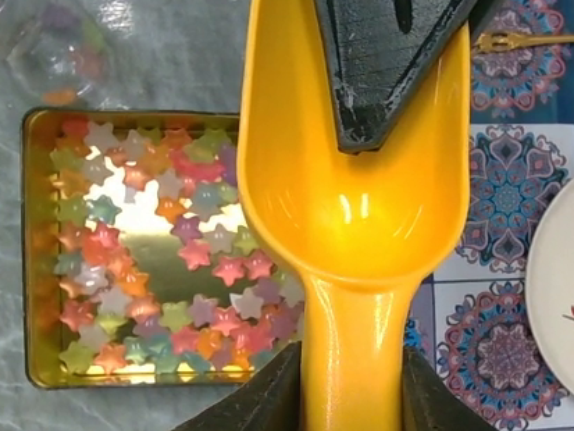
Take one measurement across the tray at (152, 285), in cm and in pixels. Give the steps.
Real size ≈ 17.7 cm
Edges: (159, 113), (165, 383)
Size in pixels = sqrt((165 - 159)^2 + (383 - 113)^2) = 270 px
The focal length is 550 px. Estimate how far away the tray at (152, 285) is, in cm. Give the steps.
Distance = focal length * real size / size in pixels = 550 * 17.7 / 270 = 36.1 cm
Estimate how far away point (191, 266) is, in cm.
37.5
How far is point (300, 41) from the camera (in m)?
0.154
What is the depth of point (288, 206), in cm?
14.2
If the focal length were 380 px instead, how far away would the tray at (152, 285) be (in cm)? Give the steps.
Distance = focal length * real size / size in pixels = 380 * 17.7 / 270 = 24.9 cm
